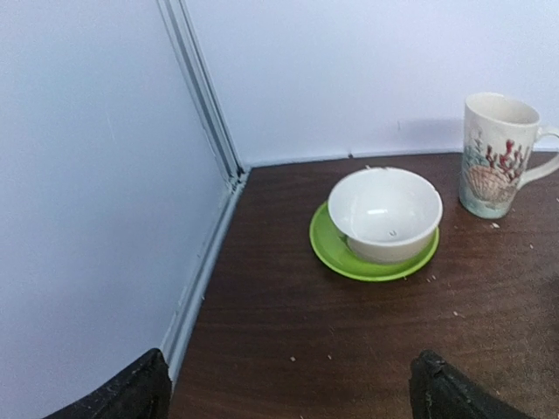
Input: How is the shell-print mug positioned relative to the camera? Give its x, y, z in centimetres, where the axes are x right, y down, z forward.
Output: (21.4, -9.2, 23.0)
